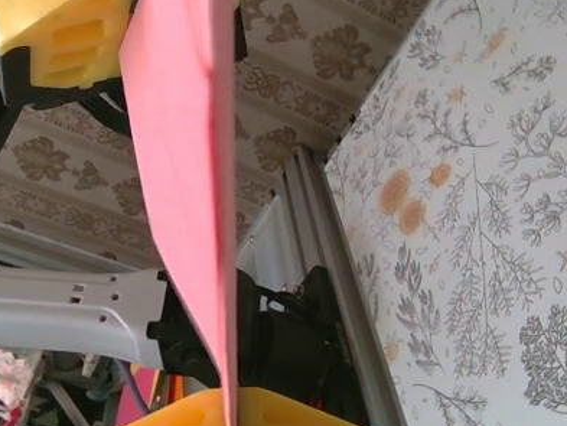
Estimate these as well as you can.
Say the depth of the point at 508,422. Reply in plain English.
Close to 30.9 centimetres.
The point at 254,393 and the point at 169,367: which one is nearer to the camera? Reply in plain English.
The nearer one is the point at 254,393.
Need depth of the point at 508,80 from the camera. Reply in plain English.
Close to 40.5 centimetres.
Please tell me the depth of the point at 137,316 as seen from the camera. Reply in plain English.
I'd estimate 39.8 centimetres.
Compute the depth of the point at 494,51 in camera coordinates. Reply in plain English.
The depth is 43.0 centimetres.
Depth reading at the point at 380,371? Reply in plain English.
Somewhere near 42.4 centimetres.
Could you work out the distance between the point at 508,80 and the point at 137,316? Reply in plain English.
approx 30.9 centimetres
